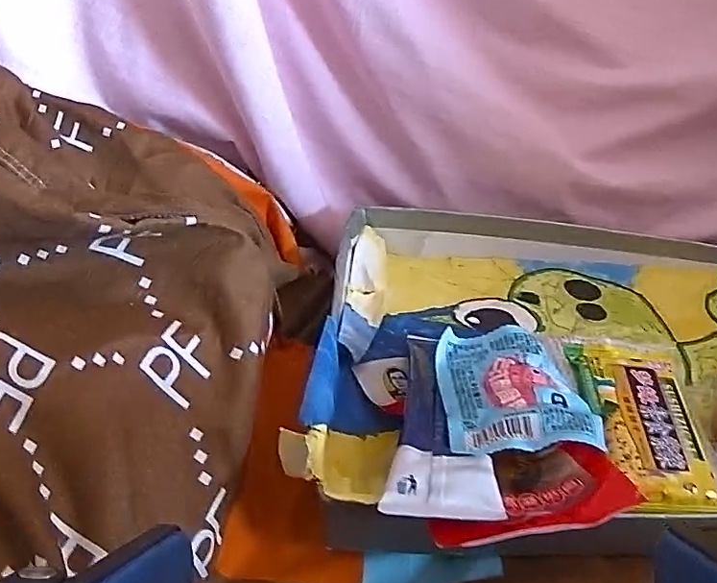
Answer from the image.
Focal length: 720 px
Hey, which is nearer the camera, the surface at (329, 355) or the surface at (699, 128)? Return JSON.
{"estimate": "surface at (329, 355)"}
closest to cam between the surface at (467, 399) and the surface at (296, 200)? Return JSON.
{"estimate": "surface at (467, 399)"}
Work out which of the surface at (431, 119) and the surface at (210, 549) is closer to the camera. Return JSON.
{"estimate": "surface at (210, 549)"}
